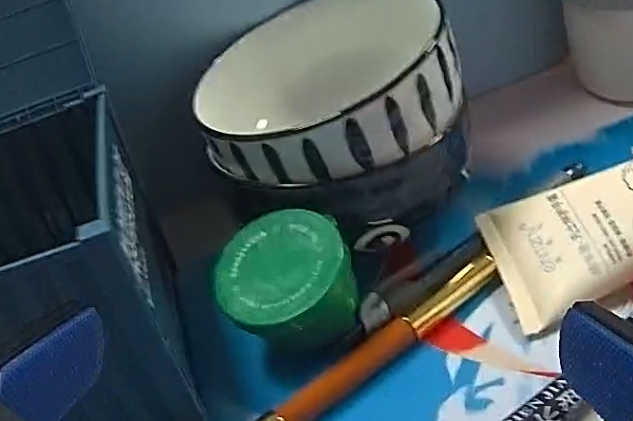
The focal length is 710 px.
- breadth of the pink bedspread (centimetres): Not in frame.
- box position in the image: [126, 265]
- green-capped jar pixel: [286, 275]
